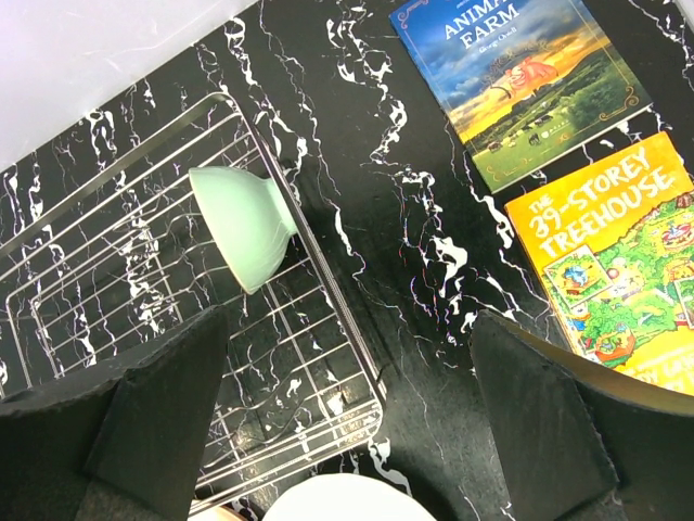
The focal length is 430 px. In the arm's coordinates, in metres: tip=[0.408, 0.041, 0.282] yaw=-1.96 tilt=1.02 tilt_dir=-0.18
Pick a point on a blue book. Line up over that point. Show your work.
Blue book: at (528, 80)
Where the gripper would land: (438, 315)
Error right in the picture ≈ 0.088 m
Error up in the picture ≈ 0.209 m
Picture right, in the arm's axes = (cos(yaw), sin(yaw)) = (cos(-1.96), sin(-1.96)) = (-0.379, -0.925)
Picture up, in the arm's axes = (-sin(yaw), cos(yaw)) = (0.925, -0.379)
Move = error right × picture right + error up × picture up = 0.088 × (-0.379, -0.925) + 0.209 × (0.925, -0.379) = (0.160, -0.161) m
Target = tip + move = (0.408, 0.041) + (0.160, -0.161) = (0.568, -0.120) m
Distance to move = √(0.160² + (-0.161)²) = 0.227 m
Lined up to begin with (within 0.02 m)? 0.227 ≥ 0.02, so no
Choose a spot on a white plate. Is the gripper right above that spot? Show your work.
White plate: at (331, 496)
Where the gripper would land: (438, 315)
Error right in the picture ≈ -0.096 m
Error up in the picture ≈ -0.164 m
Picture right, in the arm's axes = (cos(yaw), sin(yaw)) = (cos(-1.96), sin(-1.96)) = (-0.379, -0.925)
Picture up, in the arm's axes = (-sin(yaw), cos(yaw)) = (0.925, -0.379)
Move = error right × picture right + error up × picture up = -0.096 × (-0.379, -0.925) + (-0.164) × (0.925, -0.379) = (-0.115, 0.151) m
Target = tip + move = (0.408, 0.041) + (-0.115, 0.151) = (0.293, 0.192) m
Distance to move = √((-0.115)² + 0.151²) = 0.190 m
Lined up (within 0.02 m)? 0.190 ≥ 0.02, so no
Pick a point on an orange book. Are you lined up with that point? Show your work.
Orange book: at (605, 232)
Where the gripper would land: (438, 315)
Error right in the picture ≈ 0.139 m
Error up in the picture ≈ 0.067 m
Picture right, in the arm's axes = (cos(yaw), sin(yaw)) = (cos(-1.96), sin(-1.96)) = (-0.379, -0.925)
Picture up, in the arm's axes = (-sin(yaw), cos(yaw)) = (0.925, -0.379)
Move = error right × picture right + error up × picture up = 0.139 × (-0.379, -0.925) + 0.067 × (0.925, -0.379) = (0.009, -0.154) m
Target = tip + move = (0.408, 0.041) + (0.009, -0.154) = (0.417, -0.113) m
Distance to move = √(0.009² + (-0.154)²) = 0.154 m
Lined up (within 0.02 m)? 0.154 ≥ 0.02, so no
